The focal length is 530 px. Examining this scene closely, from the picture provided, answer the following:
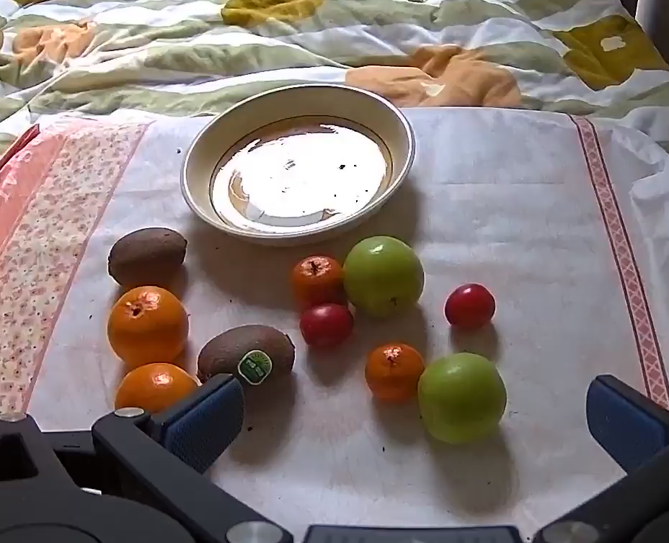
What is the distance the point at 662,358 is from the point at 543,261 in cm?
11.7

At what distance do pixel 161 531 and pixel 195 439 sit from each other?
0.051 metres

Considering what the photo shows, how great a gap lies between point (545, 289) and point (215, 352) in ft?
0.763

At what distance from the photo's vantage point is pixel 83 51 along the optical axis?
1.060m

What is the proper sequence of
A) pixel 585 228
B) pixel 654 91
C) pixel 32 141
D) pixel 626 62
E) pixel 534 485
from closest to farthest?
pixel 534 485 → pixel 585 228 → pixel 32 141 → pixel 654 91 → pixel 626 62

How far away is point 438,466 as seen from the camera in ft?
0.993

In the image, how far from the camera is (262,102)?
50.1 centimetres

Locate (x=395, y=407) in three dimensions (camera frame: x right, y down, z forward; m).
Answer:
(0.037, 0.086, 0.330)

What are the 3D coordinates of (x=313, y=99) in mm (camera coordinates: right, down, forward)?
(-23, -166, 504)

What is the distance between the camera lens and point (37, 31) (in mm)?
1079

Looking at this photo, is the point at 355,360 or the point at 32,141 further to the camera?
the point at 32,141

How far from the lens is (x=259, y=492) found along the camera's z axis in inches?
12.03

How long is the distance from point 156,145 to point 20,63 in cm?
84.3

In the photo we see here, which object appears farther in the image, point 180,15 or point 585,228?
point 180,15

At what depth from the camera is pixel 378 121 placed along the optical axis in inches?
18.78

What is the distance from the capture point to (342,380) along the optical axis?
1.136 feet

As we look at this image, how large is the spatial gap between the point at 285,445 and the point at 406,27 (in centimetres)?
81.2

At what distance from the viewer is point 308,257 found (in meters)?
0.378

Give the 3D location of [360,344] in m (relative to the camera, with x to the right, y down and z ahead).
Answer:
(0.017, 0.049, 0.362)

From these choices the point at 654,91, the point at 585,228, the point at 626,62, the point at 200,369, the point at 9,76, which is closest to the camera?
the point at 200,369

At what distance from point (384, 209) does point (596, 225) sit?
17.5cm

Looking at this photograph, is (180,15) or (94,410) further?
(180,15)

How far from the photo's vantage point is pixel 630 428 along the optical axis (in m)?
0.099
